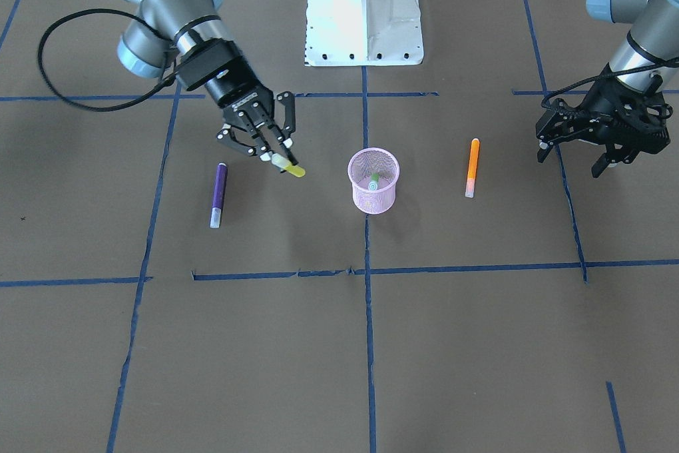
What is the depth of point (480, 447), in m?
0.725
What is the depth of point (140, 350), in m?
0.763
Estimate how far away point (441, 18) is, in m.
1.095
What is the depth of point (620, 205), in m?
0.915
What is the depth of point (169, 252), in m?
0.835
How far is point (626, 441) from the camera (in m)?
0.735
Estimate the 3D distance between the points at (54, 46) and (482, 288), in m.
1.056
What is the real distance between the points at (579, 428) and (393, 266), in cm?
40.3
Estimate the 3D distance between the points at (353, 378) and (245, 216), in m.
0.358
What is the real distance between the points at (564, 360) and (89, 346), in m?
0.797
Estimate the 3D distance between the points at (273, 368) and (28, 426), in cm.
37.5
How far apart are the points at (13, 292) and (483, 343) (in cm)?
81.3
